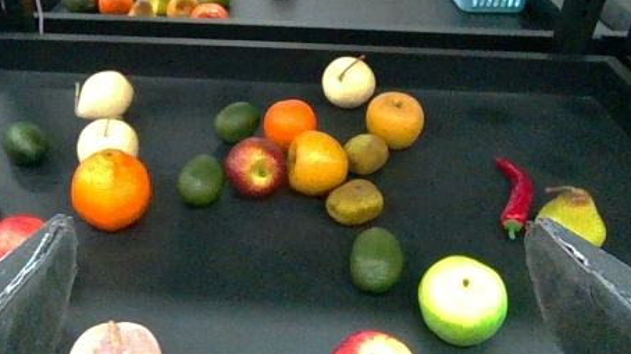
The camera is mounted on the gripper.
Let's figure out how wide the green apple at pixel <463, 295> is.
8.3 centimeters.
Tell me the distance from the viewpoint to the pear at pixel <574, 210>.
63.4 centimeters.
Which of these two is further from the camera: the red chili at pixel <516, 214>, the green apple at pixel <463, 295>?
The red chili.
